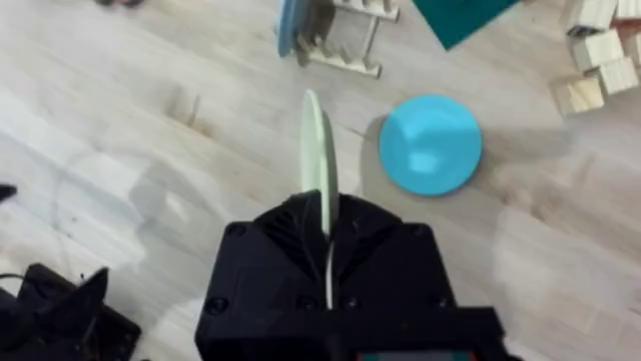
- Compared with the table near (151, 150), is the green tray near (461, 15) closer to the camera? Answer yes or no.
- Yes.
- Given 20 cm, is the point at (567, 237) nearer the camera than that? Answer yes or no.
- No.
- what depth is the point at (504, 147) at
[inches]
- Roughly 16.4 in.
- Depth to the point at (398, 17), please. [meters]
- About 0.429 m.
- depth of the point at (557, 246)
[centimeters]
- I'd say 40.9 cm.
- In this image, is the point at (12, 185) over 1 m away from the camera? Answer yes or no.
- No.
